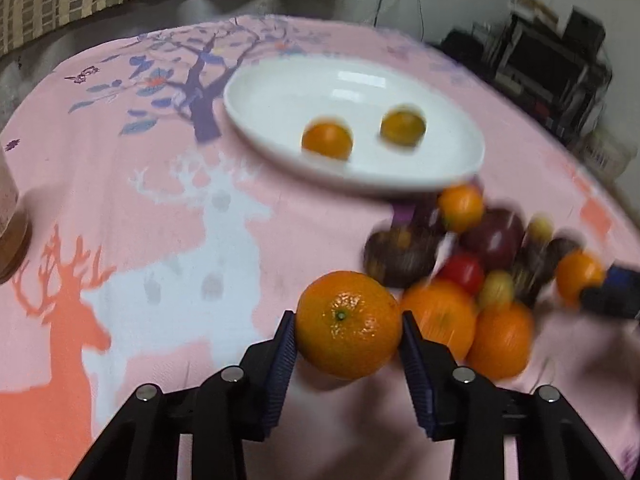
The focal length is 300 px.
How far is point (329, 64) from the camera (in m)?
0.321
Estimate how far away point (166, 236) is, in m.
0.156
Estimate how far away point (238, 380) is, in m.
0.072
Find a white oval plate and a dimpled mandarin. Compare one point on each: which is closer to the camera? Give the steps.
White oval plate: pixel (274, 94), depth ~ 27.1 cm
Dimpled mandarin: pixel (348, 323), depth ~ 9.9 cm
Depths: 9.9 < 27.1
Closer: dimpled mandarin
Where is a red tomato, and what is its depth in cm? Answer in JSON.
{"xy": [463, 269], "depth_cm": 16.0}
